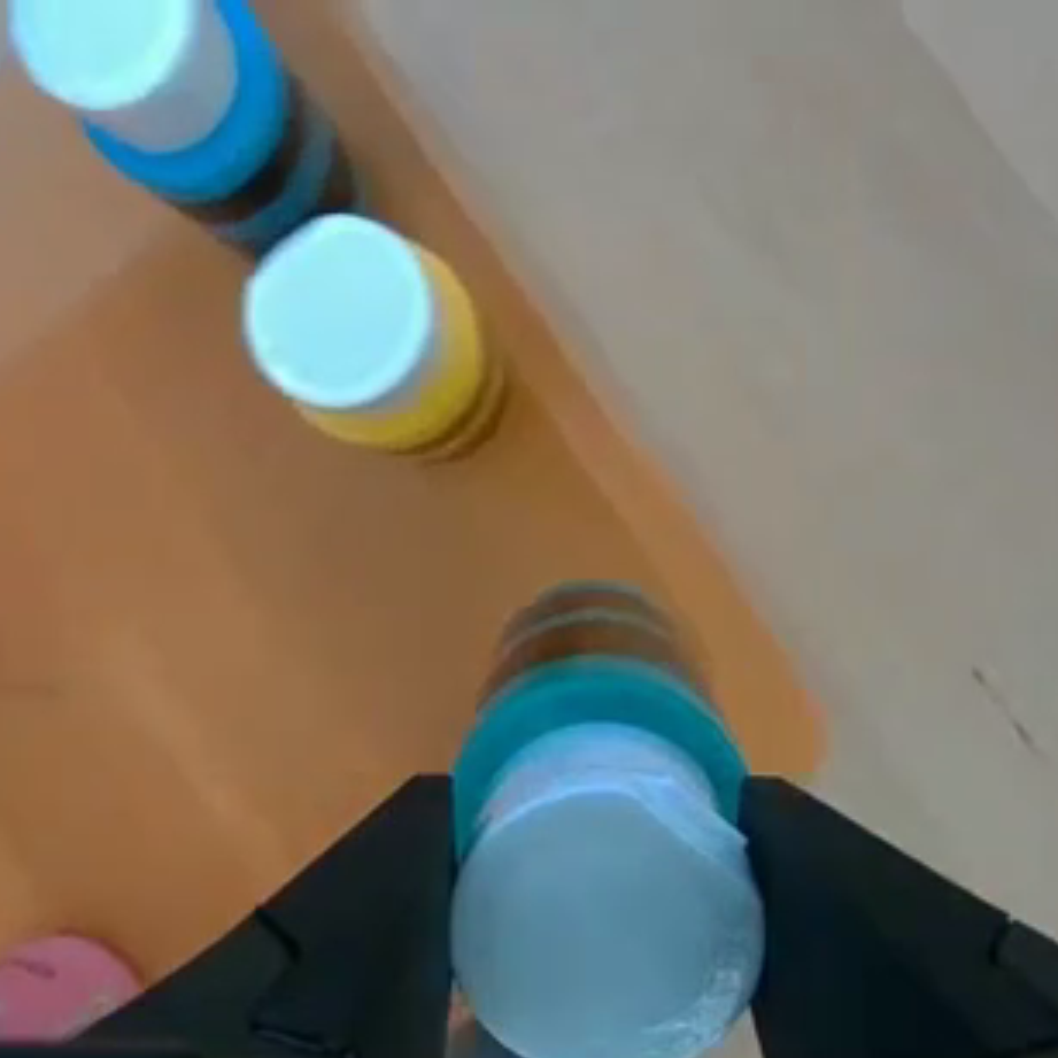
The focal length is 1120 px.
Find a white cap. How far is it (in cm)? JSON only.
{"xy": [136, 56], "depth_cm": 15.8}
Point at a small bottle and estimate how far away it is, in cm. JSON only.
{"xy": [363, 332], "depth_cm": 15.6}
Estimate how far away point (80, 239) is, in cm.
26.3
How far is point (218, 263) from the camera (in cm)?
25.9
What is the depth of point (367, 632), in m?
0.263
